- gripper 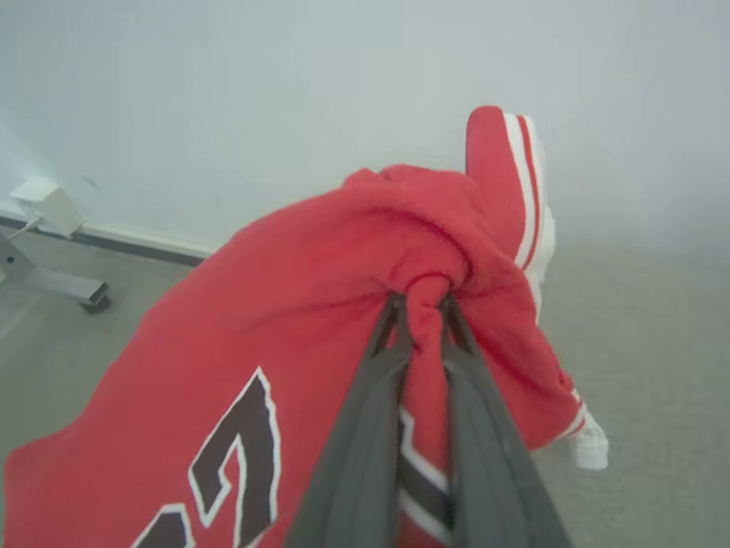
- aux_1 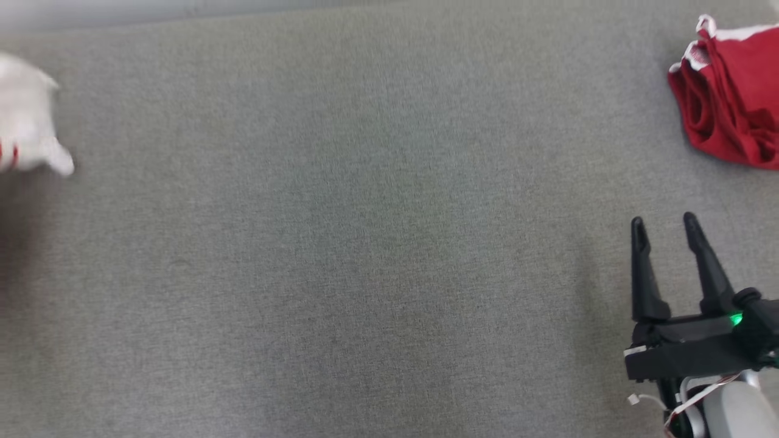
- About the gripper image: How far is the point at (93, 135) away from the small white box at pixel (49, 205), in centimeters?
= 24.7
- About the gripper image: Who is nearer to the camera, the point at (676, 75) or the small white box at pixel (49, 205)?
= point at (676, 75)
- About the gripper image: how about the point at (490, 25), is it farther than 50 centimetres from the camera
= no
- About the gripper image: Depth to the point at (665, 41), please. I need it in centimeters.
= 28.2
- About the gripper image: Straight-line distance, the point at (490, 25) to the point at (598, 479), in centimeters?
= 36.1
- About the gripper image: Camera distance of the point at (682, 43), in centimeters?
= 27.9
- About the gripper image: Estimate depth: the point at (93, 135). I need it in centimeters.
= 56.9
